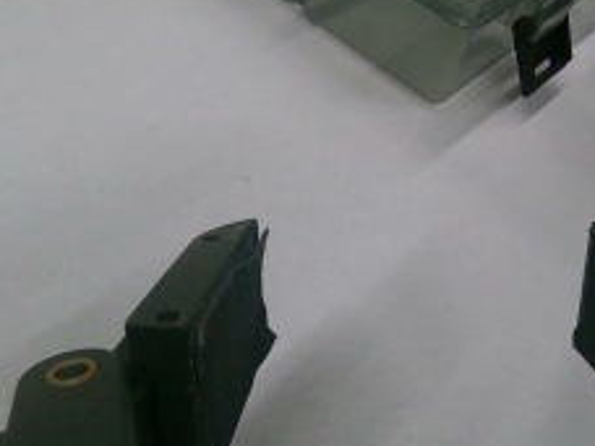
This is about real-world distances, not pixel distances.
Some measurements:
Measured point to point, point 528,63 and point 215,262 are 5.2 inches apart.
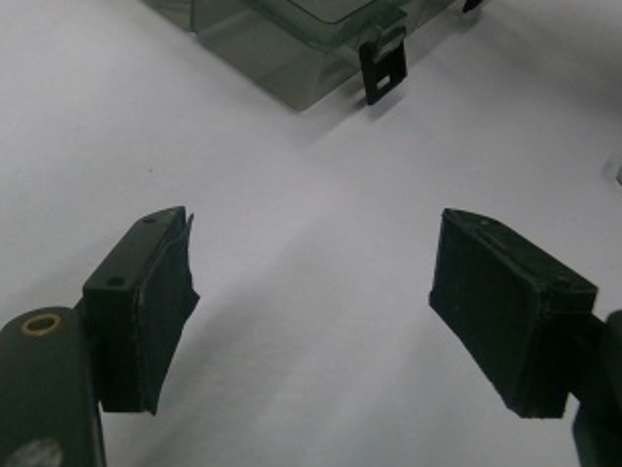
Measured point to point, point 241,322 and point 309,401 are 1.2 inches apart.
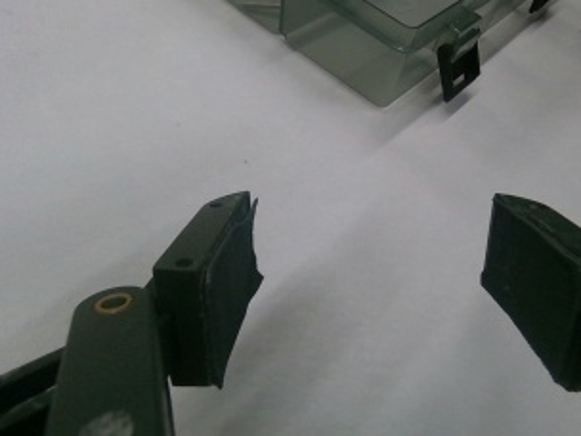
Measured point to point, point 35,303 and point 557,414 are 6.3 inches apart.
